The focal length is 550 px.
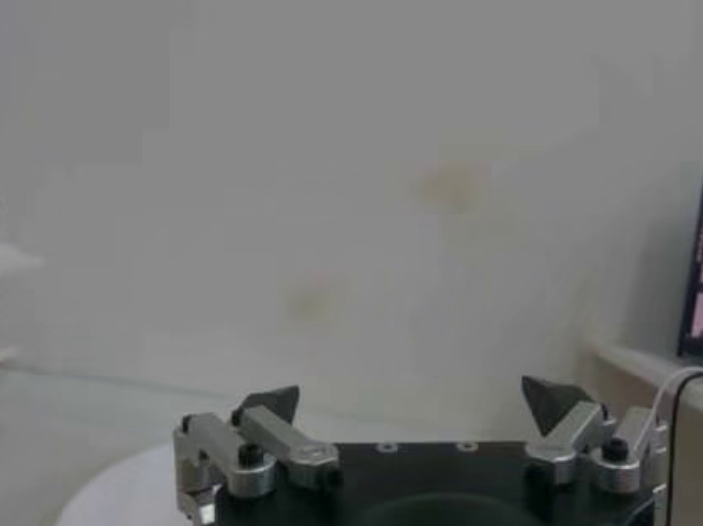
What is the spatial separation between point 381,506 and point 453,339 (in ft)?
2.07

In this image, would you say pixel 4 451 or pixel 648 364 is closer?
pixel 4 451

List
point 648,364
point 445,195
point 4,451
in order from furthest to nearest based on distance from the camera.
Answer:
1. point 445,195
2. point 648,364
3. point 4,451

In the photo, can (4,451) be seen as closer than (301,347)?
Yes

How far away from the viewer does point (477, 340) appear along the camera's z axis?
2.471 feet

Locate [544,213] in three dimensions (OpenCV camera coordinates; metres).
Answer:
(0.270, -0.069, 0.755)

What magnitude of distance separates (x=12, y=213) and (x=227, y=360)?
311 mm

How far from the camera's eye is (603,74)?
752 millimetres

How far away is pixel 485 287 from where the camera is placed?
2.465 ft

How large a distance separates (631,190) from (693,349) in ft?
0.77

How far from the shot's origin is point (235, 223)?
715 millimetres

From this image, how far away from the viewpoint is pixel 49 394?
2.064 feet

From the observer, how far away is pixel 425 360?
2.452 ft

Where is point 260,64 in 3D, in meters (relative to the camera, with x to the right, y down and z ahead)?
(-0.114, -0.252, 0.709)

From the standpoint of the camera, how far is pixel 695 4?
76.0 cm

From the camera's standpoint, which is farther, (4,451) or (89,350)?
(89,350)

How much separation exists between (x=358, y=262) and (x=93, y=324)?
0.34 m

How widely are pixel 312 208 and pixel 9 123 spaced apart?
37.4cm

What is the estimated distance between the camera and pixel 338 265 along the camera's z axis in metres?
0.73

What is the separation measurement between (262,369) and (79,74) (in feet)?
1.40

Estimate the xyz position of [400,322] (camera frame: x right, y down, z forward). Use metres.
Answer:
(0.066, 0.080, 0.742)

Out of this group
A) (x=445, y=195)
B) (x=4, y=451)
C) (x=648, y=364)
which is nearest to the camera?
(x=4, y=451)

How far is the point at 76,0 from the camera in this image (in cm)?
68.7
